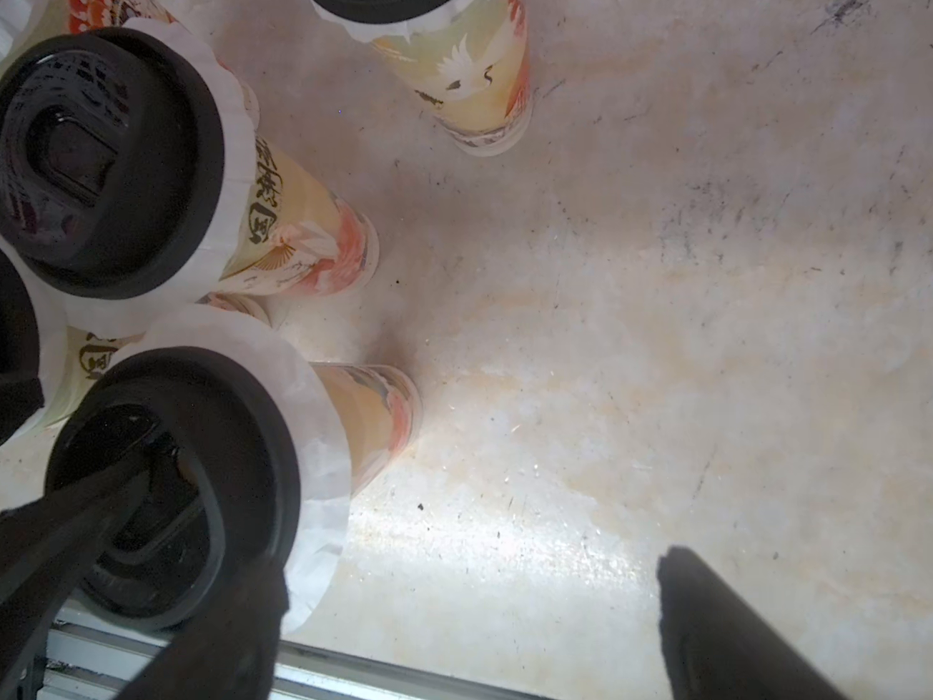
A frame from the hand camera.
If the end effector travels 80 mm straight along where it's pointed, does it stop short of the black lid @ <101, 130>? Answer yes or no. Yes
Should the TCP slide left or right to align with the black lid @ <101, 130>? Left!
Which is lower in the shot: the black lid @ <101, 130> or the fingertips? The fingertips
